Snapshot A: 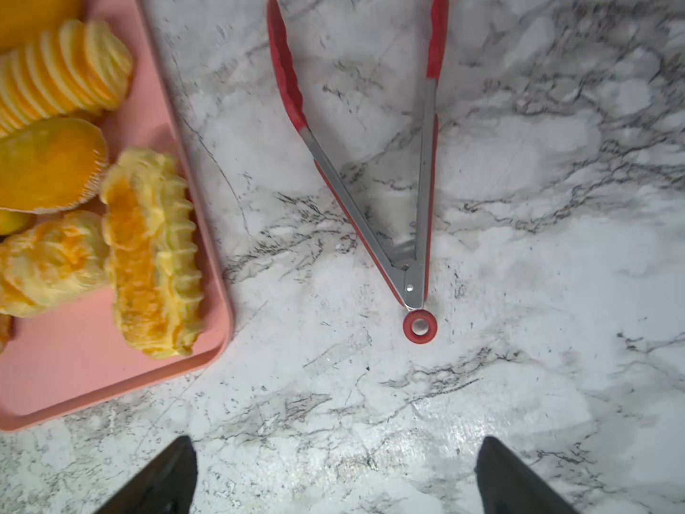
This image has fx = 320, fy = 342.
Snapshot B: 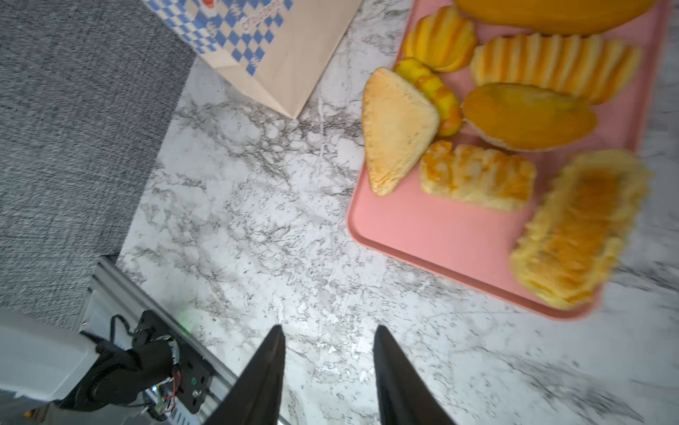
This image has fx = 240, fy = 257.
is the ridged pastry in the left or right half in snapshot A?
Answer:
Left.
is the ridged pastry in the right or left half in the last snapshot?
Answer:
Right.
